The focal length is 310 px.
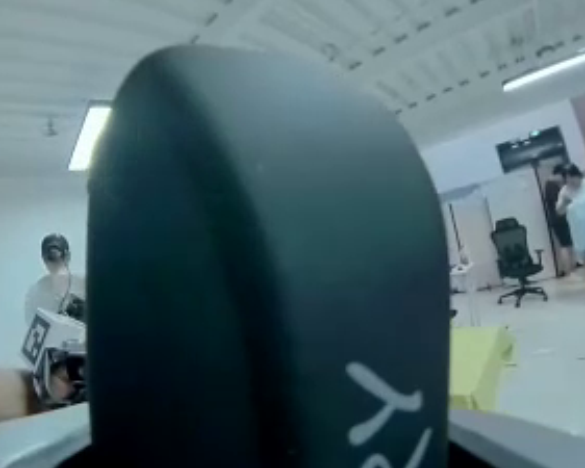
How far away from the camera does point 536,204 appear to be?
4.305 metres

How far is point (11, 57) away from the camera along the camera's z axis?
153.9cm

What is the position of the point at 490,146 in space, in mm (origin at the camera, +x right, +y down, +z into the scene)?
(3288, -1471, 4703)

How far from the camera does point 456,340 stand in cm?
120.8

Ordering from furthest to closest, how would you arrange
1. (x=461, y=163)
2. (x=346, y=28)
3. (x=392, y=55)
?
(x=461, y=163) > (x=392, y=55) > (x=346, y=28)

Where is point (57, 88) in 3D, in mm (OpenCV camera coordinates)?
(-1890, -1213, 2049)

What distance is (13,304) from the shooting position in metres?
2.500

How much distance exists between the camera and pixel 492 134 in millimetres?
4652

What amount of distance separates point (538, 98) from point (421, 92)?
5.202 feet

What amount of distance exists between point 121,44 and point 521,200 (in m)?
5.557

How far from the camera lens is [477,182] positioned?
4.894m

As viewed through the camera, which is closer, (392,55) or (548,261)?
(392,55)

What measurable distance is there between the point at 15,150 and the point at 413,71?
4.389 meters

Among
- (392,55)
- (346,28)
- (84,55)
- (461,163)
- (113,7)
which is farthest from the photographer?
(461,163)

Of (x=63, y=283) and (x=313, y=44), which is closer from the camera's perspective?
(x=63, y=283)

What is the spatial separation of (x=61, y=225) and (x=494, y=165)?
6272 millimetres

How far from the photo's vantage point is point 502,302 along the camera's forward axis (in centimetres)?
383.1

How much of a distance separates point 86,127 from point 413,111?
4.079 meters

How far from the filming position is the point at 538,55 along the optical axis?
7.811 feet

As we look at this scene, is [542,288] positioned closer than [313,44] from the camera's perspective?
No

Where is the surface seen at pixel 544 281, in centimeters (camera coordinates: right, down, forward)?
(395.4, 70.6, 417.1)

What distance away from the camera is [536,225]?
4303 millimetres

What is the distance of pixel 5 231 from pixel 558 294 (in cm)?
663.6
